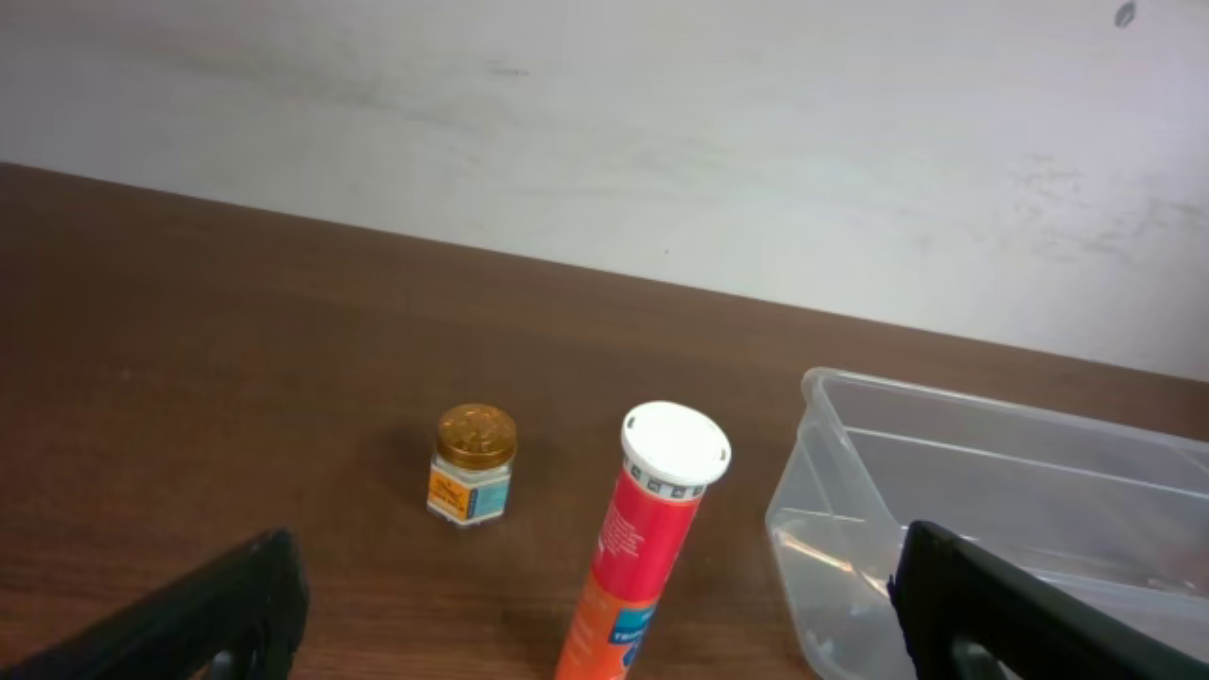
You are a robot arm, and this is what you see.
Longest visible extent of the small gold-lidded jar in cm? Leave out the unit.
6.1
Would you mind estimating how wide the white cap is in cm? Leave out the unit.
3.2
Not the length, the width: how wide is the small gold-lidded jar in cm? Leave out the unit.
3.7
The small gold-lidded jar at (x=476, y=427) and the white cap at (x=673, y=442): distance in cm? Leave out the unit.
14.6
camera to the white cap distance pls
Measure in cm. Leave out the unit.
18.1
